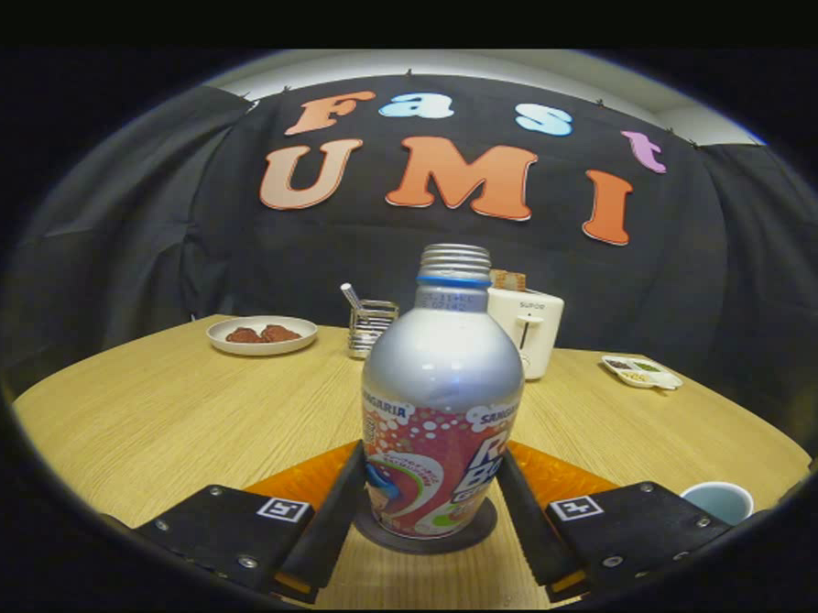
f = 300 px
<question>Can you tell how far the dark round coaster is from the camera in m?</question>
<answer>0.13 m</answer>
<question>How broad is the silver bottle in m?</question>
<answer>0.06 m</answer>
<question>Can you tell how far the silver bottle is from the camera in m?</question>
<answer>0.09 m</answer>
<question>Report the point-to-point distance between the metal holder at pixel (372, 319) and the dark round coaster at pixel (425, 548). [m]</question>
<answer>0.38 m</answer>
